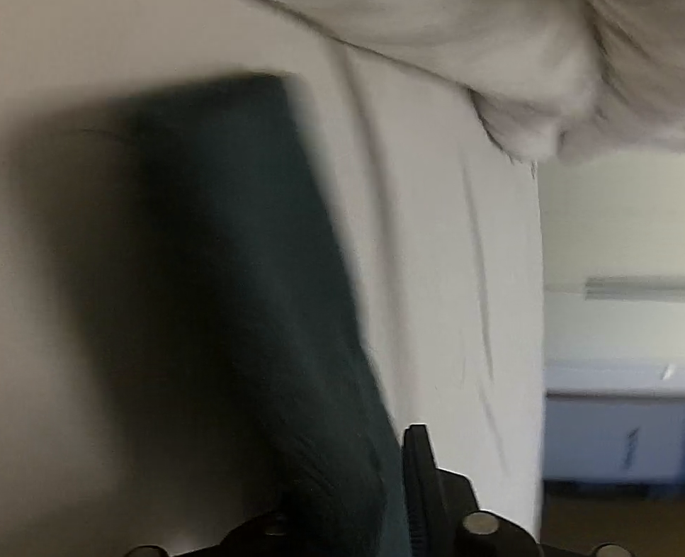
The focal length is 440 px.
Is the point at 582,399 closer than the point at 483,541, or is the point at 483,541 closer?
the point at 483,541

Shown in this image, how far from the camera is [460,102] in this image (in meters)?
0.243

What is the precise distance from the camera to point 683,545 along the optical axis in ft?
6.287

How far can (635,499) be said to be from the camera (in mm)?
2591

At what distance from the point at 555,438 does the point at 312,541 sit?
3454 mm

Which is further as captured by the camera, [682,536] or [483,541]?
[682,536]

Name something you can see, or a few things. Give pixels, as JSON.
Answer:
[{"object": "sleeve", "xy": [247, 266]}]

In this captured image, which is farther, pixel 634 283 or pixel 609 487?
pixel 609 487

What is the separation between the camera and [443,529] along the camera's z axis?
0.072 metres

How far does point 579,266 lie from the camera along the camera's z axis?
2138 mm

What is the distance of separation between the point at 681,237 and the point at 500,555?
99.50 inches

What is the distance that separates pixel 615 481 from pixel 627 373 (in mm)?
1057

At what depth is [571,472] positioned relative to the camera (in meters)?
2.864

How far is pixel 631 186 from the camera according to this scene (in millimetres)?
1950

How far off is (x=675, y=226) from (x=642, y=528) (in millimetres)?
2175

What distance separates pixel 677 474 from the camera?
2422 mm

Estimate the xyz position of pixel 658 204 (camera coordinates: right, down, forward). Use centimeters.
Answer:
(165.9, -45.8, 188.7)

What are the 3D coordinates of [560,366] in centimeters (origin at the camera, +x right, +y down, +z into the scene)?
(135.8, 52.5, 246.4)
